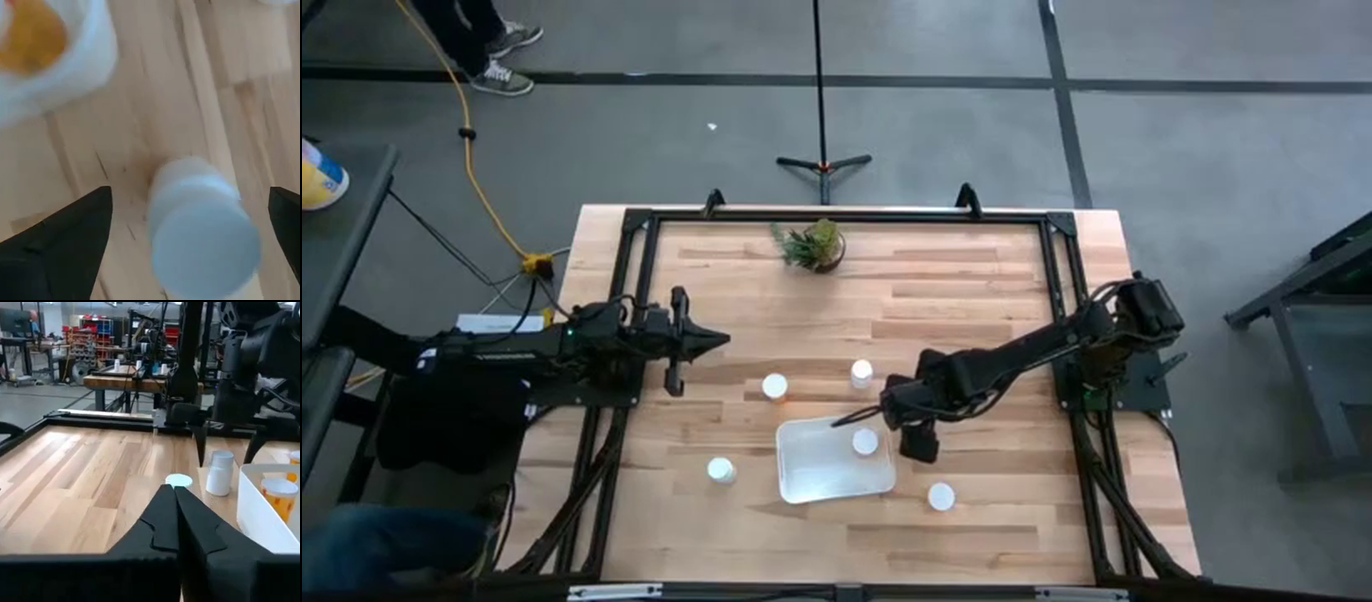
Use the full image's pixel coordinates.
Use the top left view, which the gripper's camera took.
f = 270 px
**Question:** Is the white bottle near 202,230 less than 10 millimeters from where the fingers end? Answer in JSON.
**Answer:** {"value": false}

